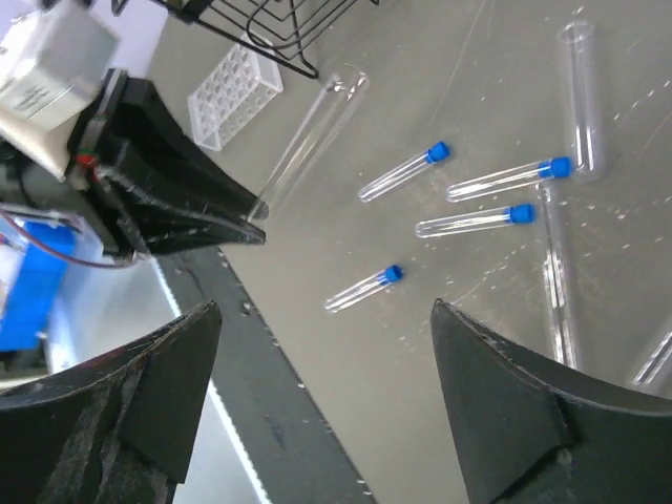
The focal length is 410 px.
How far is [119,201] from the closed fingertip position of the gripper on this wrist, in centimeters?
14.7

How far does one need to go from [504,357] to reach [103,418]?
0.084m

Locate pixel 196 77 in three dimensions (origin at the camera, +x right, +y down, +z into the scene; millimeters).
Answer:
(-205, -262, 601)

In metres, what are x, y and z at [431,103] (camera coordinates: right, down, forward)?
(0.078, -0.126, 0.338)

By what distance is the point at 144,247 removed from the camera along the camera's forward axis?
0.883 feet

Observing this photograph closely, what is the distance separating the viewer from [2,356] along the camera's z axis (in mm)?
969

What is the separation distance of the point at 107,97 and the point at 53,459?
20.9 centimetres

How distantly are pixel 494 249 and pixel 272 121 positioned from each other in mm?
300

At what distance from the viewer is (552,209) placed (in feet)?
0.885

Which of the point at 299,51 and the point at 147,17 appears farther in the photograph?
the point at 147,17

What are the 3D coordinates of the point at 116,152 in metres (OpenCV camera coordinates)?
(-0.111, -0.052, 0.205)

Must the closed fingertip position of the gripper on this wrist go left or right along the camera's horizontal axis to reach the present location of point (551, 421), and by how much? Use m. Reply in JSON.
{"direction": "right", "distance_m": 0.041}

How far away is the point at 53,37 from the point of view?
155 millimetres

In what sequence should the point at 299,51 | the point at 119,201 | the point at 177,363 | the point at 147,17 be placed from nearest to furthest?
1. the point at 177,363
2. the point at 119,201
3. the point at 299,51
4. the point at 147,17

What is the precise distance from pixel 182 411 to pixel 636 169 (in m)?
0.272

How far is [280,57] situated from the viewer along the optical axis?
47.1cm

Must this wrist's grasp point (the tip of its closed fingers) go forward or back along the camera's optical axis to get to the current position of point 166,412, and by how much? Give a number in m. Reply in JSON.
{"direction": "back", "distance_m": 0.046}

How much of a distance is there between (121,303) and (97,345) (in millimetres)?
125

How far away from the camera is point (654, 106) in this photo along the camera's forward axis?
238 mm

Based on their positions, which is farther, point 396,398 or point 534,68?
point 396,398

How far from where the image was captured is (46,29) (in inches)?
6.06

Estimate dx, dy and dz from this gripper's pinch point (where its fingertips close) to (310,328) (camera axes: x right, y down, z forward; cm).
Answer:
(-2.2, 5.1, 25.6)

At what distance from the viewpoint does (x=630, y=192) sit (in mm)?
242

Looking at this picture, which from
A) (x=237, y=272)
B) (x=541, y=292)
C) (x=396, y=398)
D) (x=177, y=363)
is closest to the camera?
(x=177, y=363)

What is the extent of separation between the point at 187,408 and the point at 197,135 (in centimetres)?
46.9

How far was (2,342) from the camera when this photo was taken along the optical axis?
94.6cm

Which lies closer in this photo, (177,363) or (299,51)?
(177,363)
